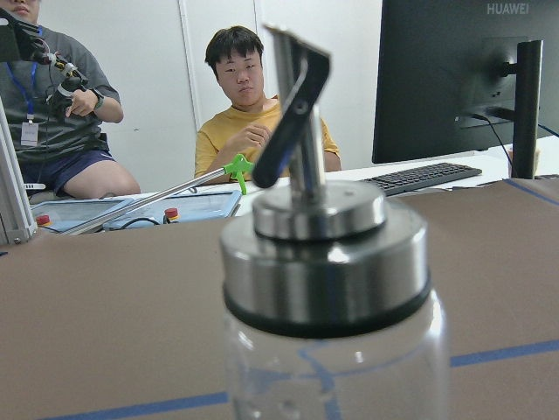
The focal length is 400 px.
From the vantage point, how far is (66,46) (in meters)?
1.584

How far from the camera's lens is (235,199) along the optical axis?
1.024m

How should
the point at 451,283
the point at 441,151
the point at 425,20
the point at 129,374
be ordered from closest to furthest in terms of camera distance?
the point at 129,374
the point at 451,283
the point at 425,20
the point at 441,151

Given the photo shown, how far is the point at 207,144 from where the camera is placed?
1.522 meters

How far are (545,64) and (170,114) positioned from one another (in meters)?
2.013

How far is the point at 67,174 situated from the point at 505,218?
1469 mm

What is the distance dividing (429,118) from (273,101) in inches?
36.72

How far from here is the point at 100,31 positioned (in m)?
2.247

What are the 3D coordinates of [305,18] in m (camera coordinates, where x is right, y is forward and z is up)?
(0.144, 2.360, 1.108)

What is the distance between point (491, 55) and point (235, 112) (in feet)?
3.227

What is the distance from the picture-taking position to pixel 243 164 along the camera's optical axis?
1126 millimetres

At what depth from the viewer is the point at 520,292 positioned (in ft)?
1.209

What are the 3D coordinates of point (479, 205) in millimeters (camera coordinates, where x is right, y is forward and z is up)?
(299, 608, 5)

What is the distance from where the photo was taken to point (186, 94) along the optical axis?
239.4 centimetres

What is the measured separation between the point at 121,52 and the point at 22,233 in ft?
6.550

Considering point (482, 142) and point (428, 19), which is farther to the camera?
point (482, 142)

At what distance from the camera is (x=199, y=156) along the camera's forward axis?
1515 mm

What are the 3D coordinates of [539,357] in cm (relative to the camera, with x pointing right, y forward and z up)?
(18.4, 28.5, -10.6)

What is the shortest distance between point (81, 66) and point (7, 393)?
1.590 metres

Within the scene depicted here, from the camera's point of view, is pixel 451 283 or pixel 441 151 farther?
pixel 441 151

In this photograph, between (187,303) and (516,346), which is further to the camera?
(187,303)

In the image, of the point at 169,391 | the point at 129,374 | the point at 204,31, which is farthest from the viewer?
the point at 204,31

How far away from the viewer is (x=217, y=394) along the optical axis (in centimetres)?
27.9
